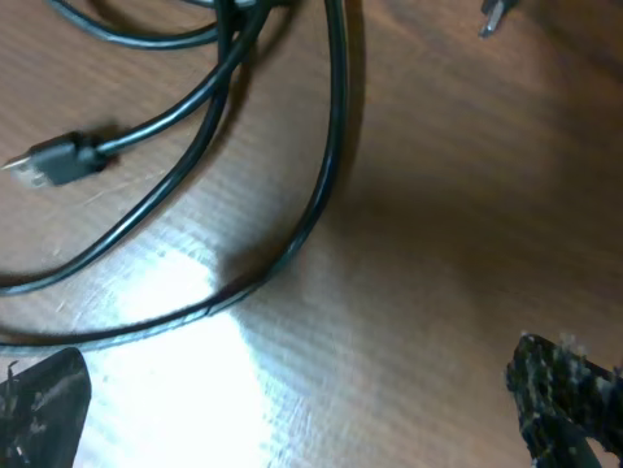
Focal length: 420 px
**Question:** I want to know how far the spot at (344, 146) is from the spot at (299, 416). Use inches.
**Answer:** approx 3.5 in

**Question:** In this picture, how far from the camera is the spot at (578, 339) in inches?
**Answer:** That's 5.0 in.

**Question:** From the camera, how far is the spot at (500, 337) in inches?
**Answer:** Approximately 5.1 in.

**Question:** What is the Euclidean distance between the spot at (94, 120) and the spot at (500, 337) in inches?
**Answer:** Best guess: 5.7 in.

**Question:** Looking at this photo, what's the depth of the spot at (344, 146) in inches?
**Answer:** Depth: 5.1 in.

